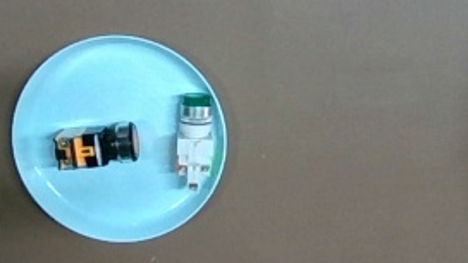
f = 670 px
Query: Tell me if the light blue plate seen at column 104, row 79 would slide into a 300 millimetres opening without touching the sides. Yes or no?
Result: Yes.
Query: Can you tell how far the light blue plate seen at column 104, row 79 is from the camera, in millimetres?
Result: 579 millimetres.
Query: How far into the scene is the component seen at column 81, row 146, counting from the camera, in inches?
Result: 22.1 inches.
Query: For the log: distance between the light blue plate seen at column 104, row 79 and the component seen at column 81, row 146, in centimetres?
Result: 6.2 centimetres.
